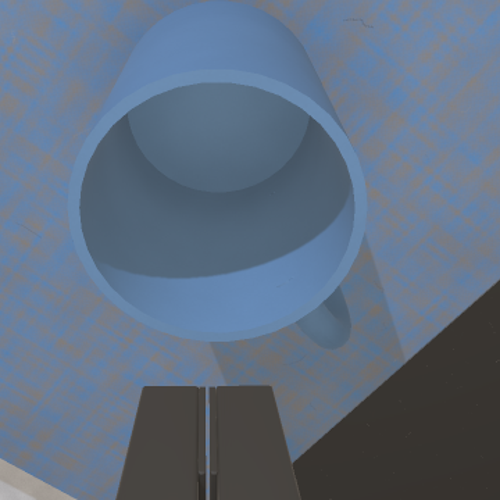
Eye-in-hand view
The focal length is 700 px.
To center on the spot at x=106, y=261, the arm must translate left.
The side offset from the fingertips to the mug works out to 0.6 centimetres right.
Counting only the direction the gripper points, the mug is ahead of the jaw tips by 16.8 centimetres.
